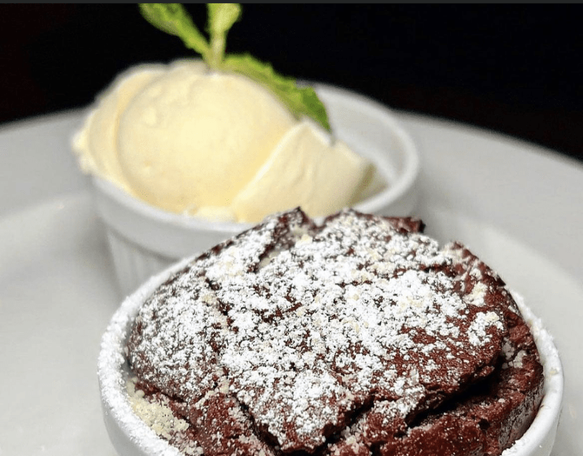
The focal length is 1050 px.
- how far is it the ice cream scoop near [215, 147] to the green garnish near [229, 61]
A: 106 millimetres
B: 56 millimetres
C: 202 millimetres
D: 29 millimetres
- D
- Find the distance between the ice cream scoop near [215, 147] and the camera.
A: 66 millimetres
B: 134 millimetres
C: 271 millimetres
D: 33 millimetres
- C
- How far into the scene is the white ceramic dish near [189, 236], counting from the camera?
A: 561 millimetres
B: 257 millimetres
- B
- What distance separates the green garnish near [229, 61] from the camera?
A: 573 millimetres
B: 143 millimetres
C: 1148 millimetres
D: 286 millimetres
- D
- For the log: distance between the spot at pixel [183, 139] and the white ceramic dish near [189, 236]?
A: 18 millimetres
B: 28 millimetres
- B
- The spot at pixel [132, 336] is less than 100 millimetres from camera, true?
A: Yes
B: No
- B
